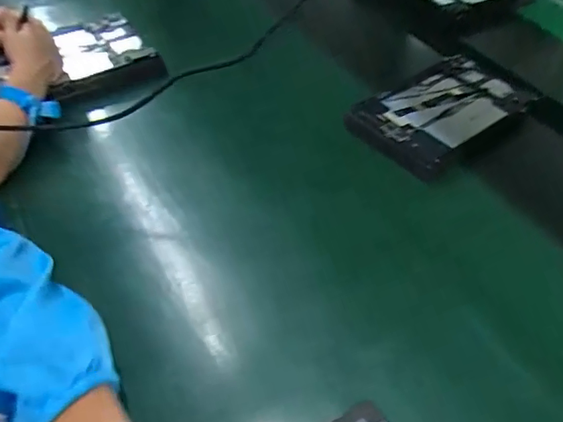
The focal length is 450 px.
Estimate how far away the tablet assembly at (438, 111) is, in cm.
61.0
